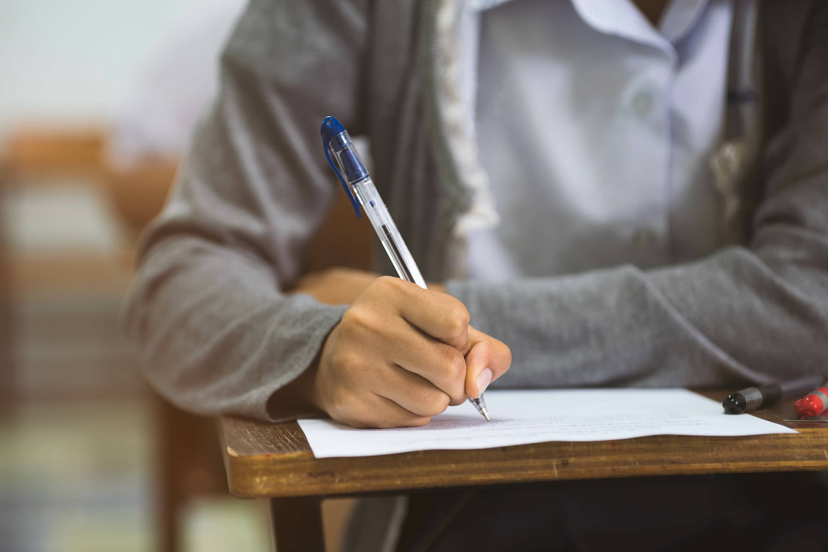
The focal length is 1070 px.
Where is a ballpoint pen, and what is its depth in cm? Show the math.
Position in the image: (372, 206)
Opposite edges: (324, 119), (486, 417)
Size in pixels = sqrt((486 - 324)^2 + (417 - 119)^2) = 339 px
Physical size: about 14.0 cm
Depth = focal length * physical size / size in pixels = 1070 * 14.0 / 339 = 44.2 cm
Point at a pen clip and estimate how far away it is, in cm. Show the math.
Position in the image: (338, 173)
Opposite edges: (322, 123), (360, 218)
Size in pixels = sqrt((360 - 322)^2 + (218 - 123)^2) = 102 px
Physical size: about 4.2 cm
Depth = focal length * physical size / size in pixels = 1070 * 4.2 / 102 = 44.1 cm
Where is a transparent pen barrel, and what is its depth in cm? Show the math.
Position in the image: (386, 232)
Opposite edges: (358, 181), (423, 288)
Size in pixels = sqrt((423 - 358)^2 + (288 - 181)^2) = 125 px
Physical size: about 5.2 cm
Depth = focal length * physical size / size in pixels = 1070 * 5.2 / 125 = 44.5 cm
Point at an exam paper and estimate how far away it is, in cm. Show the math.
Position in the image: (547, 422)
Opposite edges: (307, 438), (791, 430)
Size in pixels = sqrt((791 - 307)^2 + (438 - 430)^2) = 484 px
Physical size: about 19.0 cm
Depth = focal length * physical size / size in pixels = 1070 * 19.0 / 484 = 42.0 cm
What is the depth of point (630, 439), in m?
0.391
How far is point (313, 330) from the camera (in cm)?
45.3
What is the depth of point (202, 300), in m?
0.528
